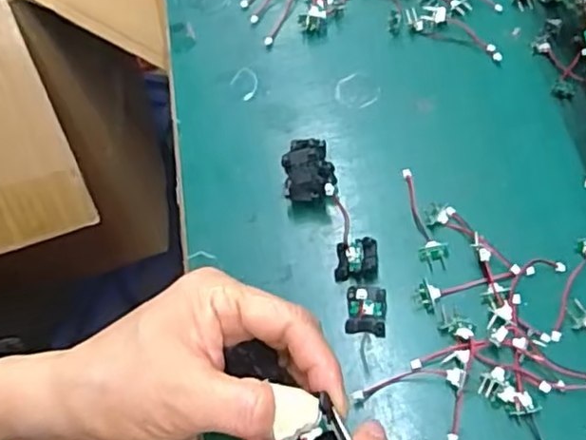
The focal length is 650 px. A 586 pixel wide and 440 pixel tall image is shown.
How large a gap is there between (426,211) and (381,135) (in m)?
0.064

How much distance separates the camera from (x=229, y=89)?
16.90 inches

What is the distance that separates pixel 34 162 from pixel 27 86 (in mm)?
56

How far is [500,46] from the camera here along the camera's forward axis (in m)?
0.412

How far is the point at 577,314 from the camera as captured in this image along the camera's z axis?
1.053 feet

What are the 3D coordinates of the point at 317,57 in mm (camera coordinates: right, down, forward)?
(17, -110, 437)

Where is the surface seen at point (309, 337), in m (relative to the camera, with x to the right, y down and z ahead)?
(0.007, 0.048, 0.262)

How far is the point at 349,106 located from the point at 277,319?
0.623ft

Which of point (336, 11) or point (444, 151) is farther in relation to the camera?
point (336, 11)

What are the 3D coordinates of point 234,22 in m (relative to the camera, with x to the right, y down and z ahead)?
(-0.041, -0.138, 0.459)

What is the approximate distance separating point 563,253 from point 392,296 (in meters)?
0.096

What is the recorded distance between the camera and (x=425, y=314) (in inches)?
13.31

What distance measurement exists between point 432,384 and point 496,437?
0.039m

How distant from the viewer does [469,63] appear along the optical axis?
41.3 cm

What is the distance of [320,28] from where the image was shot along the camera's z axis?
44.5 cm

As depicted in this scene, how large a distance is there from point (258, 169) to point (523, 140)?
0.533 feet

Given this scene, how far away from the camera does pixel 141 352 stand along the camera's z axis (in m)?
0.253

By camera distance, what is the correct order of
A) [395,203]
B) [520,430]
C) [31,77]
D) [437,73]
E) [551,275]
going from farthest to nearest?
1. [31,77]
2. [437,73]
3. [395,203]
4. [551,275]
5. [520,430]

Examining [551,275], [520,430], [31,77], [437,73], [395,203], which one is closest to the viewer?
[520,430]

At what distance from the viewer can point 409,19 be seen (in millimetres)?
433

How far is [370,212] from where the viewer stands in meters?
0.372

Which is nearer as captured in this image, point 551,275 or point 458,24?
point 551,275

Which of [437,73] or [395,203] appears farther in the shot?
[437,73]
